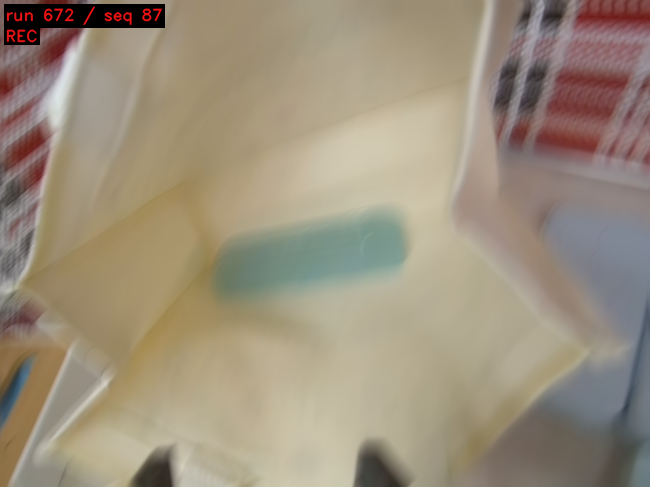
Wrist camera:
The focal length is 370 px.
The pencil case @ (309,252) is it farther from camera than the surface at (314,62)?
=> Yes
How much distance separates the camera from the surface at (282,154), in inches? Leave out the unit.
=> 13.3
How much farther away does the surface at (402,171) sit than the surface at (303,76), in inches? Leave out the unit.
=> 2.8
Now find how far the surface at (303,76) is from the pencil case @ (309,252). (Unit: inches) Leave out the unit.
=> 5.4
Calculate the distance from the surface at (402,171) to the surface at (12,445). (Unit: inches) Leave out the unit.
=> 17.5
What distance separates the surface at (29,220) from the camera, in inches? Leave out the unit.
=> 19.1
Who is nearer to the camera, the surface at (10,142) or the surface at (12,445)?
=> surface at (12,445)
